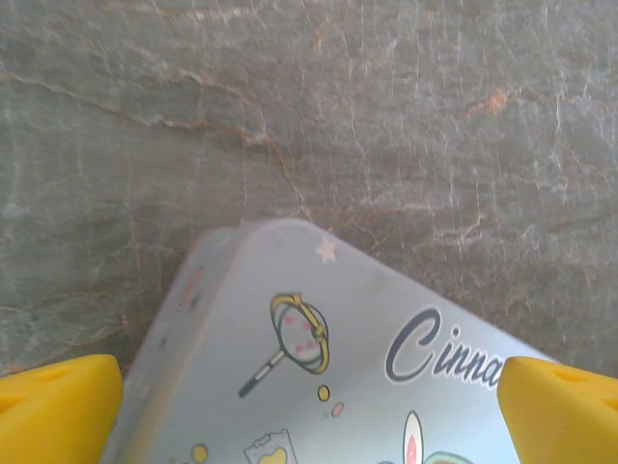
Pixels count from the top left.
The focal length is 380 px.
- Work out how much the end effector should move sideways and vertically to point at the tin at x=319, y=349.
- 0.2 centimetres right, then 0.7 centimetres up
